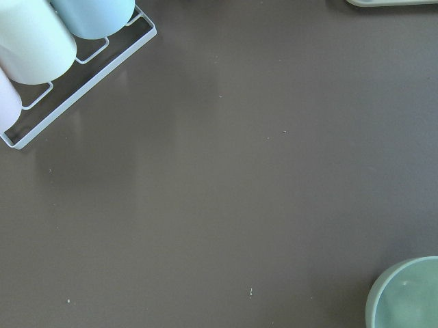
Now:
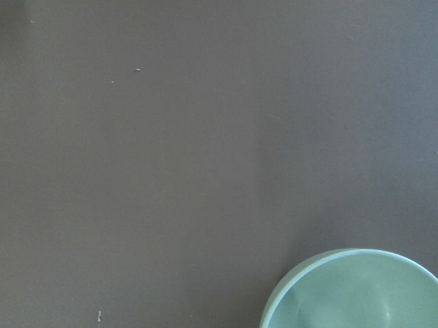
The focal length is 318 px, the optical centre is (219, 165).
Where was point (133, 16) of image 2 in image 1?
[282, 98]
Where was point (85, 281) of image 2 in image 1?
[243, 267]
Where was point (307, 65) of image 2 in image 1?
[394, 136]
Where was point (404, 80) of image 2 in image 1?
out of view
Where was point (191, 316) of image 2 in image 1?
[312, 298]
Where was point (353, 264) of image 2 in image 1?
[426, 270]
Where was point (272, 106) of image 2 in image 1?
[370, 161]
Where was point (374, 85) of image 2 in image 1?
out of view
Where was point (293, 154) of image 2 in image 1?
[383, 194]
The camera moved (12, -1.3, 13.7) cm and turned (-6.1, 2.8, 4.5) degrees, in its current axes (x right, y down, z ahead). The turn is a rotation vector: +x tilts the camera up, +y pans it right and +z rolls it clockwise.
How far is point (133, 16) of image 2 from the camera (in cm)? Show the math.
Match in image 1: (282, 98)
Lens distortion: small
Without the rotation = (282, 98) rotated by (6.1, -2.8, -4.5) degrees = (261, 58)
Parallax in x = 261 - 133 = 128 px
Pixels from centre = 261 - 219 = 42 px
Depth = (focal length × move right - pixels from centre × move ahead) / parallax = (318 × 12 - 42 × 13.7) / 128 = (3816 - 575.4) / 128 = 3240.6 / 128 = 25.3 cm
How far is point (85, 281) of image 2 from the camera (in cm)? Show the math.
Match in image 1: (243, 267)
Lens distortion: small
Without the rotation = (243, 267) rotated by (6.1, -2.8, -4.5) degrees = (233, 229)
Parallax in x = 233 - 85 = 148 px
Pixels from centre = 233 - 219 = 14 px
Depth = (focal length × move right - pixels from centre × move ahead) / parallax = (318 × 12 - 14 × 13.7) / 148 = (3816 - 191.8) / 148 = 3624.2 / 148 = 24.5 cm
